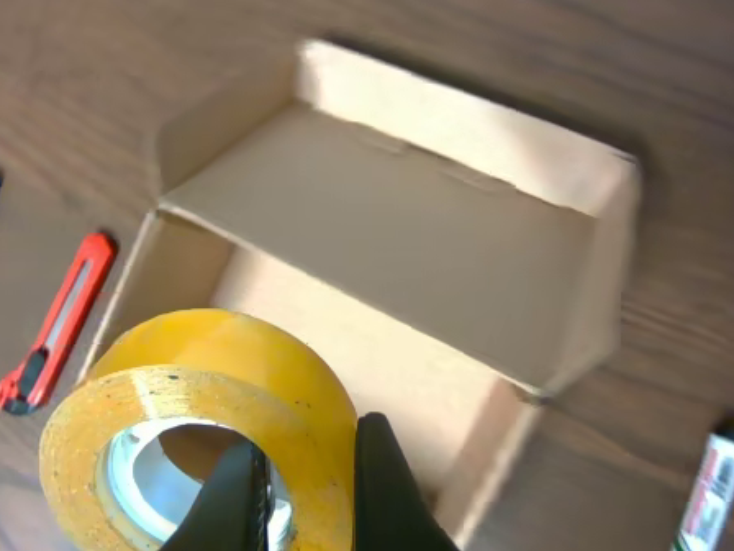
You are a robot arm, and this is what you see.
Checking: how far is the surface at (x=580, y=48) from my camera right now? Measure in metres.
0.318 m
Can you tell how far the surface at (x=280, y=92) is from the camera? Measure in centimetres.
33.0 cm
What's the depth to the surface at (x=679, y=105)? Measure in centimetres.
31.0 cm
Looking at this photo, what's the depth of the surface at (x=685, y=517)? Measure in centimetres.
29.0 cm
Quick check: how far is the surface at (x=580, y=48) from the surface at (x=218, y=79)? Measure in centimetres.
22.5 cm
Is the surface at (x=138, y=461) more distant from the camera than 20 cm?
no
